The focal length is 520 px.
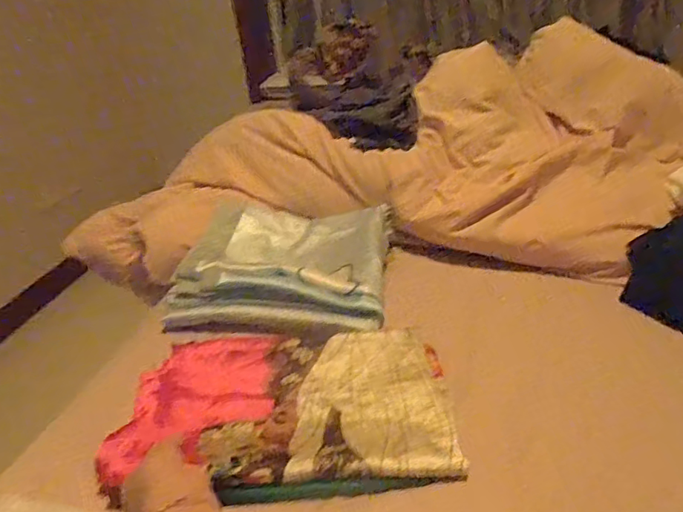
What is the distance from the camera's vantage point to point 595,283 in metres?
0.773

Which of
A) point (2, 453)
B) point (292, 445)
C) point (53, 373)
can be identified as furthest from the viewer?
point (53, 373)

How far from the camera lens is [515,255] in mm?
835

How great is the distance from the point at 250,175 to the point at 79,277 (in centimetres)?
34.2

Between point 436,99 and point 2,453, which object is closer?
point 2,453

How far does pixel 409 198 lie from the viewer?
0.880 metres

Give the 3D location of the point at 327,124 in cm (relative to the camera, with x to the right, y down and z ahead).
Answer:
(-2.5, -24.1, 95.6)

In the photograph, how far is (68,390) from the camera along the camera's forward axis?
2.585 ft

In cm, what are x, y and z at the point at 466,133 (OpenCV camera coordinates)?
(21.1, -20.6, 88.2)

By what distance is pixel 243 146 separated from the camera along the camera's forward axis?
38.53 inches

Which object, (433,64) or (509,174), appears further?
(433,64)

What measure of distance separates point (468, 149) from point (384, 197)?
0.520 feet

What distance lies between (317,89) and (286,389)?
0.623 metres

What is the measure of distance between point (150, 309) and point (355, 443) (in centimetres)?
54.4

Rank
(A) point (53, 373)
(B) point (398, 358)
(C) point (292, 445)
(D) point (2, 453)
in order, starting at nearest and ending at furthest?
(C) point (292, 445)
(B) point (398, 358)
(D) point (2, 453)
(A) point (53, 373)

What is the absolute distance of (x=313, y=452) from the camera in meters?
0.512

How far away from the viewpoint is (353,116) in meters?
0.940

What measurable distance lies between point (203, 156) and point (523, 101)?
578mm

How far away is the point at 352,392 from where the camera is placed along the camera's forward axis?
593mm

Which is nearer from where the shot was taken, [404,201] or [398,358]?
[398,358]

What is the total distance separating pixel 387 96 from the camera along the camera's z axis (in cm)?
91.9

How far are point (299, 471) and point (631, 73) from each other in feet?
2.831

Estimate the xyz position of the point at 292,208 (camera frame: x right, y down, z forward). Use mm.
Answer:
(-88, -86, 936)
